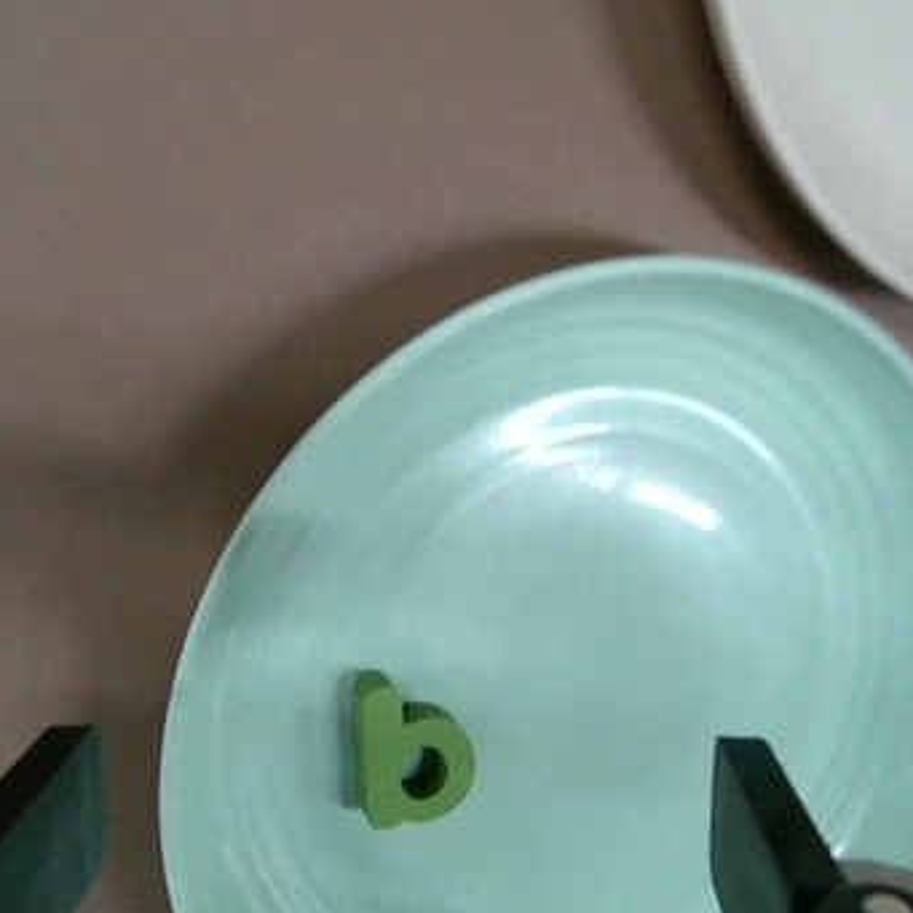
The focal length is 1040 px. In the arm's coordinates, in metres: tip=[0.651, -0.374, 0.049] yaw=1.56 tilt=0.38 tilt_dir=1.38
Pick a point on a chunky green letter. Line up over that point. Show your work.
Chunky green letter: pixel (408, 753)
Spot straight below the gripper: (330, 662)
Offset right in the image ≈ 0.013 m
Offset up in the image ≈ -0.018 m
Image right, in the arm's axes = (cos(yaw), sin(yaw)) = (cos(1.56), sin(1.56)) = (0.011, 1.000)
Image up, in the arm's axes = (-sin(yaw), cos(yaw)) = (-1.000, 0.011)
Move = offset right × image right + offset up × image up = 0.013 × (0.011, 1.000) + (-0.018) × (-1.000, 0.011) = (0.018, 0.013) m
Target = tip + move = (0.651, -0.374) + (0.018, 0.013) = (0.669, -0.361) m
Length of the move = √(0.018² + 0.013²) = 0.022 m
Lined up before the move (within 0.02 m)? 0.022 ≥ 0.02, so no
